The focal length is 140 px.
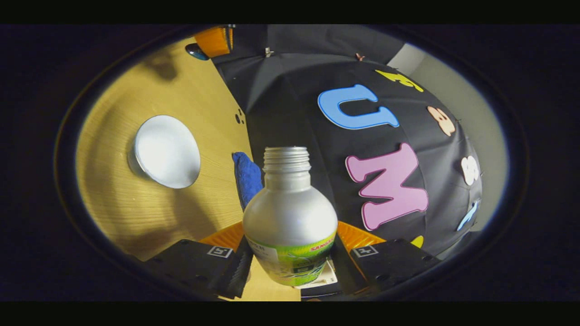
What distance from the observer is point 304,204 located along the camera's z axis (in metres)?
0.084

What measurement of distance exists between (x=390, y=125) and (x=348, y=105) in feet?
0.640

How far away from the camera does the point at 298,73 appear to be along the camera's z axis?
0.430m

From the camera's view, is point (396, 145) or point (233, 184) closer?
point (233, 184)

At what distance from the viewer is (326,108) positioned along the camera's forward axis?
45.0 centimetres

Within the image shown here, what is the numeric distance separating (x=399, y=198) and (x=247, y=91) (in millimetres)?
842

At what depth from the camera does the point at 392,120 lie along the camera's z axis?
383mm

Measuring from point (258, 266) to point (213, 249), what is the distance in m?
0.243

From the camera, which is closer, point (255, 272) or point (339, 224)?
point (339, 224)

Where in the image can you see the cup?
[166,151]

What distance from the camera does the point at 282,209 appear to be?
81 mm

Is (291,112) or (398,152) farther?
(291,112)

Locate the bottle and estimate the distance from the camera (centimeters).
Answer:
(290, 212), 8.0 centimeters

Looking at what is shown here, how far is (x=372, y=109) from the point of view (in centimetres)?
40.2

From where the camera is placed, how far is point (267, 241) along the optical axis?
0.076 meters

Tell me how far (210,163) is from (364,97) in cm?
59.4

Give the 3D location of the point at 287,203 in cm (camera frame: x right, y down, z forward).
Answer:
(-0.1, 2.1, 8.3)

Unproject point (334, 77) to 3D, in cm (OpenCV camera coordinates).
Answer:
(19.0, -47.6, 41.2)

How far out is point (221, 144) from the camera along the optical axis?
0.274m
